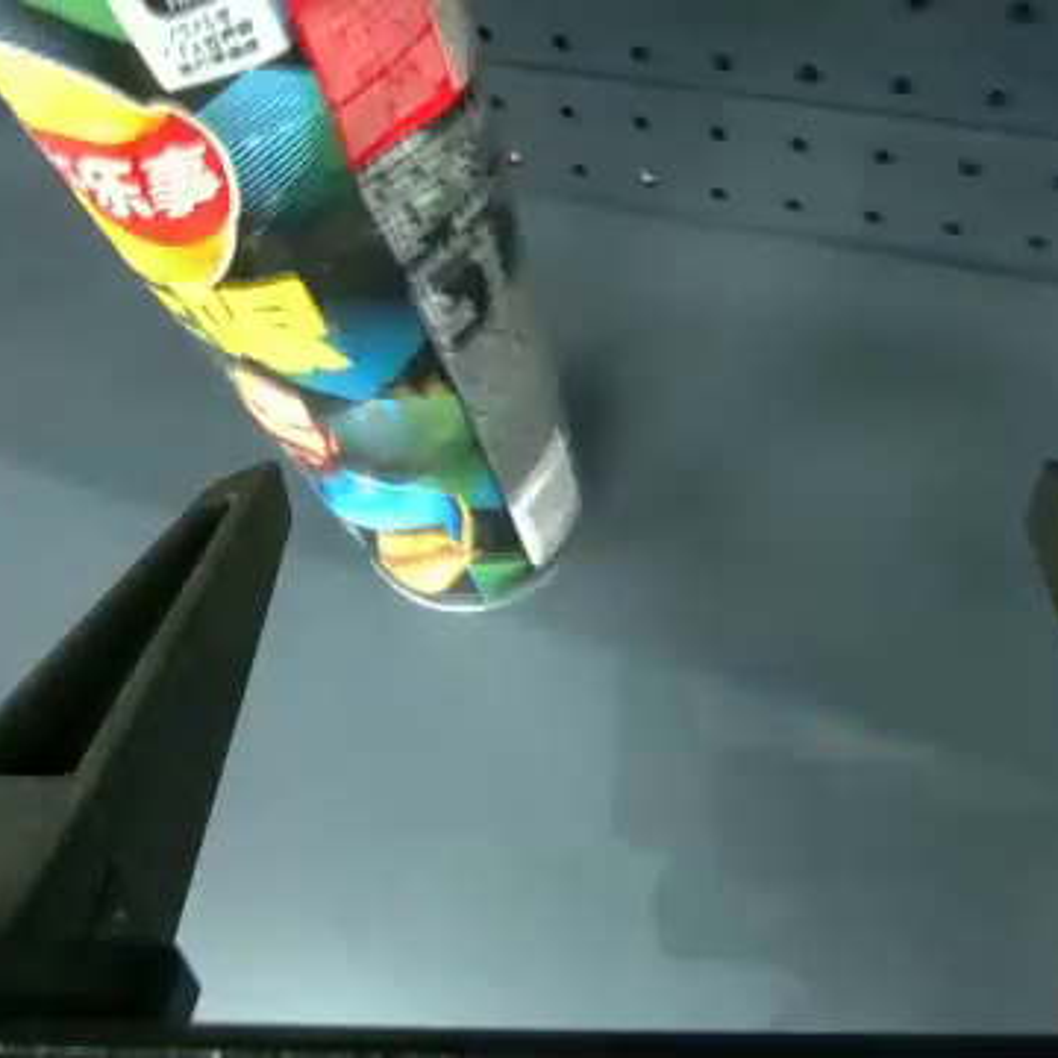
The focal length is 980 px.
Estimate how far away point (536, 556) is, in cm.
26.3
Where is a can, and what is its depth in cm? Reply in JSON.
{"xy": [265, 142], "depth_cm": 13.2}
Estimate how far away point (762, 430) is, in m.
0.299
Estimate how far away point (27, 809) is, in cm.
7.4
